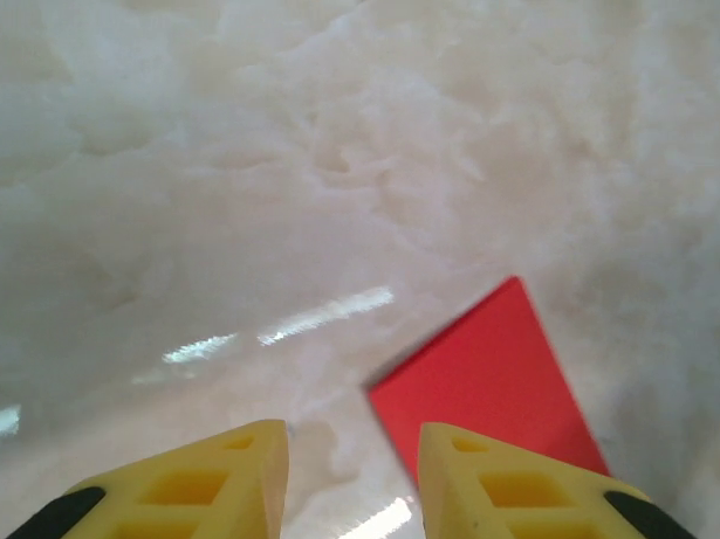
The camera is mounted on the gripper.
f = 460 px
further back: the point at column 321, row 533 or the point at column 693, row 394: the point at column 693, row 394
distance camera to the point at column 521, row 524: 57 mm
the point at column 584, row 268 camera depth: 237 mm
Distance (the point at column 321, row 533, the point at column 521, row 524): 114 mm
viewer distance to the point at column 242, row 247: 150 mm
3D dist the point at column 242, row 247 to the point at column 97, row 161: 49 mm
